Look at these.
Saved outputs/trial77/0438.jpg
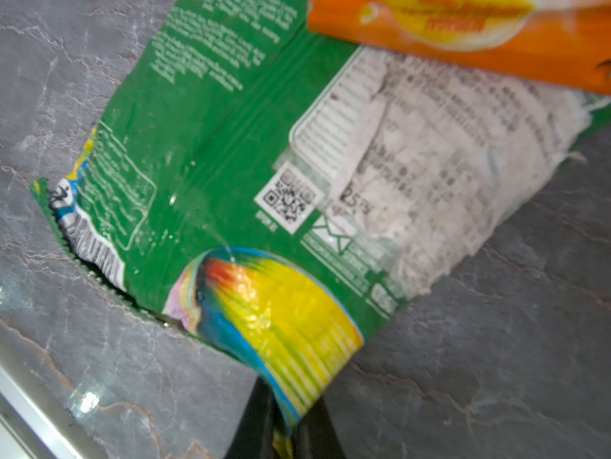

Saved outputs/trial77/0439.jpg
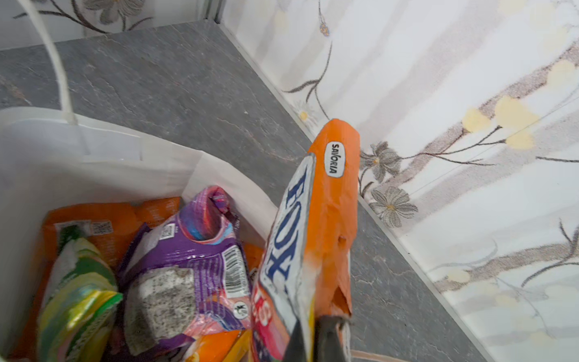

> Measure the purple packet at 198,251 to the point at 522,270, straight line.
0.567 m
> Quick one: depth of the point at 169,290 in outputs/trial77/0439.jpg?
0.224 m
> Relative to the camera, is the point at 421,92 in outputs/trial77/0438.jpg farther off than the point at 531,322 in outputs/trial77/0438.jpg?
No
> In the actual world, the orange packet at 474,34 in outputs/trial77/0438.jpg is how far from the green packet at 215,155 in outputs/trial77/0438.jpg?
0.067 m
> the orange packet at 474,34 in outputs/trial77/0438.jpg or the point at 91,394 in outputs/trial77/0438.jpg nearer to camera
The orange packet at 474,34 in outputs/trial77/0438.jpg
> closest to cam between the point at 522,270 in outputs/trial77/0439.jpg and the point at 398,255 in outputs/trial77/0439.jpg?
The point at 522,270 in outputs/trial77/0439.jpg
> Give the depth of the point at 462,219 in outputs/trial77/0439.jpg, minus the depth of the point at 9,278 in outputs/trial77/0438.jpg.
0.390 m
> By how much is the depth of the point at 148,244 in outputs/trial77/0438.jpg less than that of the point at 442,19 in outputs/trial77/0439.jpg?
0.324 m
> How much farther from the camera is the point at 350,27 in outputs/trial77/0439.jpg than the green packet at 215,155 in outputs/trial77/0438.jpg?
0.416 m
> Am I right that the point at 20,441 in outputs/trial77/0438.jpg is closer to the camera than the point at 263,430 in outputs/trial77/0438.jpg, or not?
No
